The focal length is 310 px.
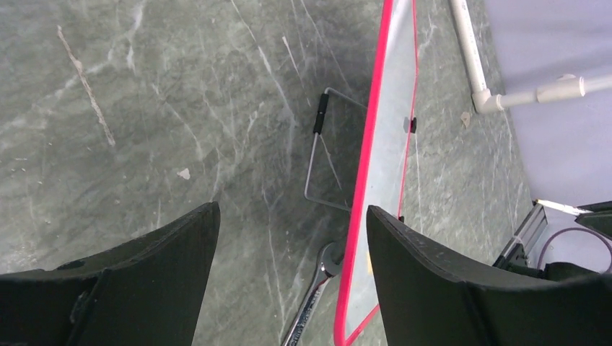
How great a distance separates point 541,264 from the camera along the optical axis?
32.39 inches

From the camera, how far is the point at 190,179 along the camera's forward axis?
311mm

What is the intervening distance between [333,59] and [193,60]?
196 millimetres

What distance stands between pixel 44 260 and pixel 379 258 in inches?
10.44

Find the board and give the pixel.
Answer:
(389, 145)

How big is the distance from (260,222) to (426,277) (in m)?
0.289

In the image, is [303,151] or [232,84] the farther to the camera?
[303,151]

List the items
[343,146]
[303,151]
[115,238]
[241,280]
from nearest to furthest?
1. [115,238]
2. [241,280]
3. [303,151]
4. [343,146]

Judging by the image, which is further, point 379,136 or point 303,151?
point 303,151

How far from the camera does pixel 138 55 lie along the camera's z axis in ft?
0.950

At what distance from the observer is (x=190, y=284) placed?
0.369 feet

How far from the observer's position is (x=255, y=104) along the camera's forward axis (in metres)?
0.358

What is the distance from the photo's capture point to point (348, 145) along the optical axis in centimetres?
43.8

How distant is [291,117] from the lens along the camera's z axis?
1.264 ft

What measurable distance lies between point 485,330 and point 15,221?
12.16 inches

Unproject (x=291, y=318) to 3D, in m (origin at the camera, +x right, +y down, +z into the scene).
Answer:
(-0.016, 0.171, 0.369)

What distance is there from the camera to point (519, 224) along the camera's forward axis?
760 mm

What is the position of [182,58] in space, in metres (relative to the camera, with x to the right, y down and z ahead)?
(-0.124, -0.117, 0.313)
